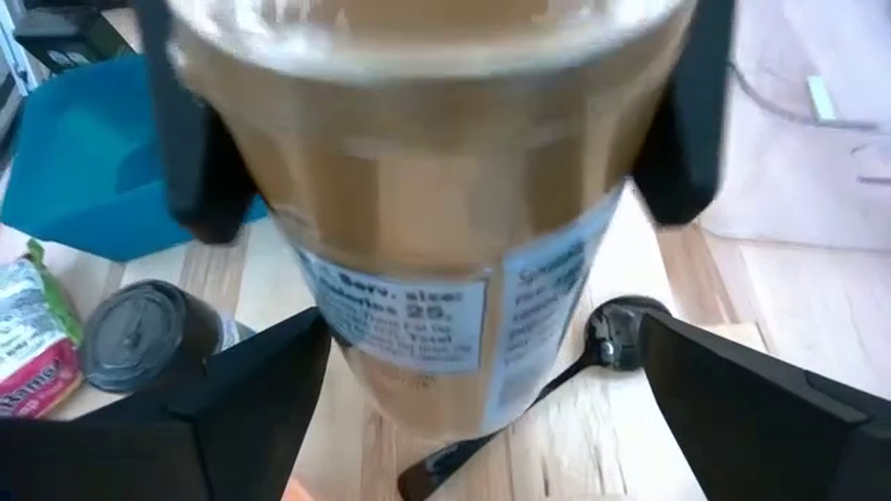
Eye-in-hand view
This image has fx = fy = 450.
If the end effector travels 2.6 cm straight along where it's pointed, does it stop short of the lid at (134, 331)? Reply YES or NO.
YES
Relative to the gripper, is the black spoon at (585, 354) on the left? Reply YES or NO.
NO
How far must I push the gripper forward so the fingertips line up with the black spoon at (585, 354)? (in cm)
10.7 cm or so.
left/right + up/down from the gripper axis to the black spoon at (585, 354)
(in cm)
It's 6.2 cm right and 7.6 cm down.
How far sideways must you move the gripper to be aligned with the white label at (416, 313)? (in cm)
1.4 cm left, more or less.
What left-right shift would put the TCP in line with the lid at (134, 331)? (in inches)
From here, 5.1 in left.
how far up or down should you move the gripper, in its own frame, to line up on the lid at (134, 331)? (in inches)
It's 1.3 in down.
